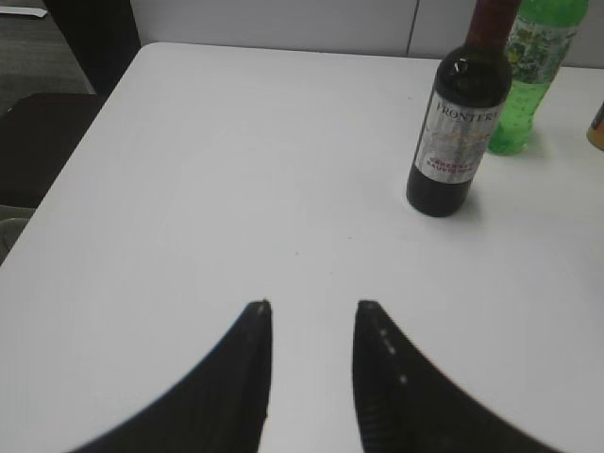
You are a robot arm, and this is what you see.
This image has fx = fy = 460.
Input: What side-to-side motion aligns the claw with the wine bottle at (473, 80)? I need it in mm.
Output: 123 mm right.
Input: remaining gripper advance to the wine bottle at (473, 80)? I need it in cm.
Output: About 26.2 cm.
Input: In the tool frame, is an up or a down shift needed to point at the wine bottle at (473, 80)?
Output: Up.
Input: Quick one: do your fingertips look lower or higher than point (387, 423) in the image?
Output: Higher.
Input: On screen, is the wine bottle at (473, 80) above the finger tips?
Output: Yes.
